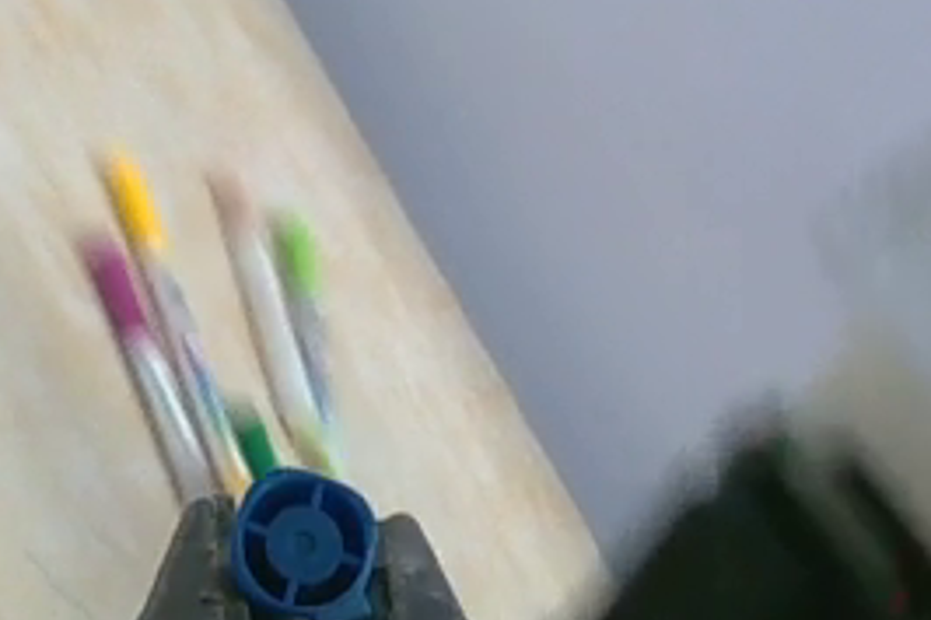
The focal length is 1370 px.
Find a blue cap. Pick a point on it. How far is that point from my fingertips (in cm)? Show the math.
Where the fingertips would meet: pixel (320, 546), depth ≈ 14.9 cm
Blue cap: pixel (306, 534), depth ≈ 12.2 cm
Forward = object depth − fingertip depth = 12.2 − 14.9 = -2.7 cm
Right of the fingertips ≈ -0.1 cm
Down from the fingertips ≈ -0.5 cm
Straight-line distance = √(forward² + right² + down²) = √((-2.7)² + (-0.1)² + (-0.5)²) = 2.7 cm
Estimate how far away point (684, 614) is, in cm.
19.2
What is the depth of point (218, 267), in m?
0.55
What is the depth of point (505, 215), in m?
0.76
